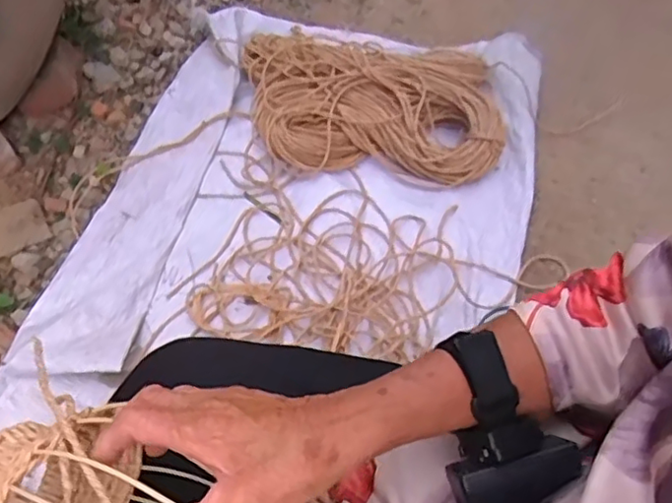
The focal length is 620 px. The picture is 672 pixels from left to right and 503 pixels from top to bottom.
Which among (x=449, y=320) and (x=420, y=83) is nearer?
(x=449, y=320)

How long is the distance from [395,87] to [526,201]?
33.2cm

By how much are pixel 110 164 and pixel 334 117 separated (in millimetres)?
426

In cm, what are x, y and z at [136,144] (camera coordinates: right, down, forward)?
(-36.7, -19.7, 113.1)

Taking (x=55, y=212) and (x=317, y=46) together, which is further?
(x=317, y=46)

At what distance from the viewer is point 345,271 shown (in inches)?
39.47

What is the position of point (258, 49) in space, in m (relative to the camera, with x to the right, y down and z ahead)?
(-0.154, -0.398, 1.226)

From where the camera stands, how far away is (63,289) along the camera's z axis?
0.947 meters

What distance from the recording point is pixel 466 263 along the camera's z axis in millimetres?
1027

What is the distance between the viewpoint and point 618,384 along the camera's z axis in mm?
360

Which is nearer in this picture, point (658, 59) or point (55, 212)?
point (55, 212)

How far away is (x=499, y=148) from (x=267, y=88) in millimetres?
449

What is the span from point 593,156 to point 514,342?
960 mm

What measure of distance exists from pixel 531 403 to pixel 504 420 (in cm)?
2.0

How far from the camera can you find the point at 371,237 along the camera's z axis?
108.0 cm

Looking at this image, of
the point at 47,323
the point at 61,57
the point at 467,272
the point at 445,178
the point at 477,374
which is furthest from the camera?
the point at 61,57

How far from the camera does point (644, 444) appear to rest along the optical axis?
0.305m

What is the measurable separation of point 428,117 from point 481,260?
0.333 metres

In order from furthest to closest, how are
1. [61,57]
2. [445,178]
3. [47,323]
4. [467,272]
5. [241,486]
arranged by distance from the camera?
[61,57], [445,178], [467,272], [47,323], [241,486]

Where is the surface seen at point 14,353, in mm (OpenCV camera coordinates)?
(-461, 147, 872)

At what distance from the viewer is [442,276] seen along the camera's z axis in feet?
3.342

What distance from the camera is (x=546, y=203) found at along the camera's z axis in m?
1.127

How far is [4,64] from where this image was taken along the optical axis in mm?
1028
